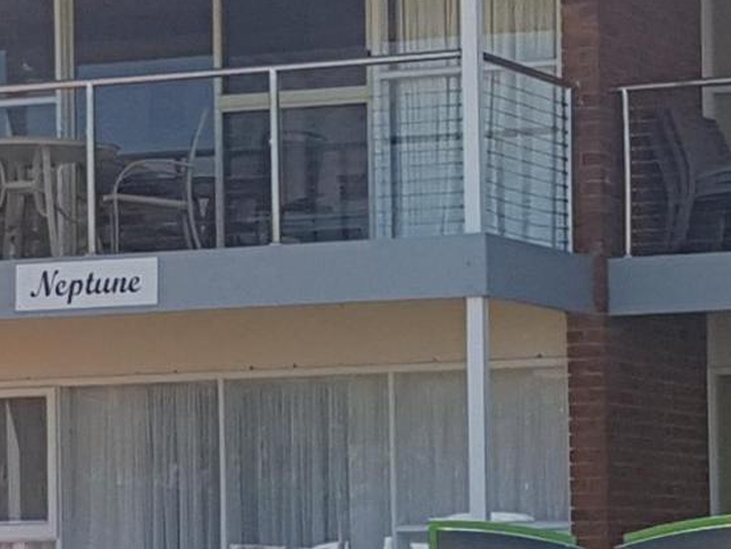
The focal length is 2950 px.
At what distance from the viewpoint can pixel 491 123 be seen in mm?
18194

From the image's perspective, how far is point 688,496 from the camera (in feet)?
63.2

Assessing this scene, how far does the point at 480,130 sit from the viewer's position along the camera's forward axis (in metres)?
16.9

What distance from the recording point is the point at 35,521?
19.8 m

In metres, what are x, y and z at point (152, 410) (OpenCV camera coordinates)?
(-1.41, 0.90, 19.54)

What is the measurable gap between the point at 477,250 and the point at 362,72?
100 inches

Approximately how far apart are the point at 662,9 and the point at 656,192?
4.54 feet

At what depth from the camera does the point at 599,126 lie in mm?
18395

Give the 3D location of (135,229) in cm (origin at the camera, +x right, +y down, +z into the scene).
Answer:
(-147, -29, 1885)

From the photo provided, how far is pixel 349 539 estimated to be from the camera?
18936mm

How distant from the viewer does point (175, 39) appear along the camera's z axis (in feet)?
64.8

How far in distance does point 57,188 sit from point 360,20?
2.27 meters

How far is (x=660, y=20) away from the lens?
1936 centimetres

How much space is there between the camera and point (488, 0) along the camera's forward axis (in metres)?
19.0

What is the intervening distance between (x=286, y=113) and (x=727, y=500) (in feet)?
12.9

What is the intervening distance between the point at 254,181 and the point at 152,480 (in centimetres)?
223

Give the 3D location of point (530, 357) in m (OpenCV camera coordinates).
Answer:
(1.04, 0.52, 18.57)

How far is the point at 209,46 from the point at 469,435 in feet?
12.7
